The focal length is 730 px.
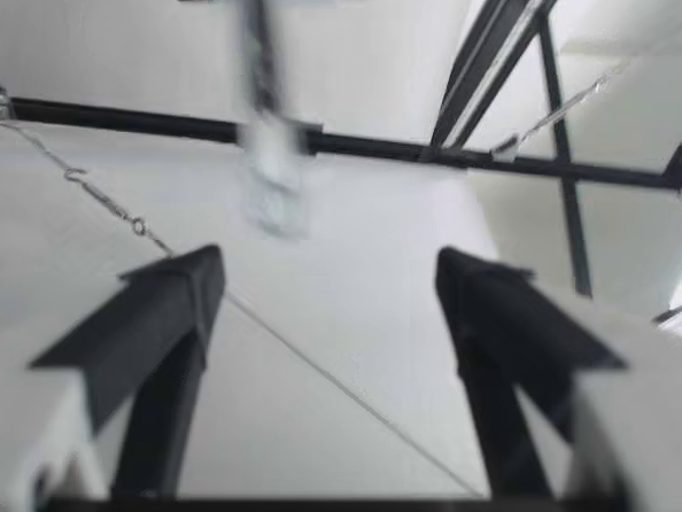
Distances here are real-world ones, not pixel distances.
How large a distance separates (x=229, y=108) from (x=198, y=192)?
16.1cm

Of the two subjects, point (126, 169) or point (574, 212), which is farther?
point (574, 212)

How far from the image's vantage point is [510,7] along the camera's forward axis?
157.58 inches

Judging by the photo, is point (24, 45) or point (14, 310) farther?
point (24, 45)

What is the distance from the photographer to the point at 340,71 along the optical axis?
36.59 inches

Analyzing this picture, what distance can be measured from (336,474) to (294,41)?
547 millimetres

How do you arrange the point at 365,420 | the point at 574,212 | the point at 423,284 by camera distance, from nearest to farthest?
the point at 365,420
the point at 423,284
the point at 574,212

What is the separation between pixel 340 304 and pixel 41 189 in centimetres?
33.4

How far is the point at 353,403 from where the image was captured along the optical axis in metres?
0.630

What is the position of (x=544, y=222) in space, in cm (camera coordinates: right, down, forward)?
(115.5, -19.2, 416.7)

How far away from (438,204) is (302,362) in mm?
333

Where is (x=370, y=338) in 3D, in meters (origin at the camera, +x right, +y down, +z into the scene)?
(0.028, 0.078, 0.698)

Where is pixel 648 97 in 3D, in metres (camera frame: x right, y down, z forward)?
(1.755, -0.910, 4.211)

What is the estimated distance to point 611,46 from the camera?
14.275 ft

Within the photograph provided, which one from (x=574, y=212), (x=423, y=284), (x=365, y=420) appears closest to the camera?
(x=365, y=420)

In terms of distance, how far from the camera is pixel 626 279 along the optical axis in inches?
166.94

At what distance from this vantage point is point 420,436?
24.21 inches

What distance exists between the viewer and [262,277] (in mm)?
733

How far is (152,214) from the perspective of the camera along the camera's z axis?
77.1 centimetres

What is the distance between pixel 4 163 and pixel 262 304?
1.085ft

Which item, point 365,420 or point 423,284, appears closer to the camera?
point 365,420

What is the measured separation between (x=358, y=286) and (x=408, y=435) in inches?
7.53

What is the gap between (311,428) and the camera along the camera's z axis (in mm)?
599
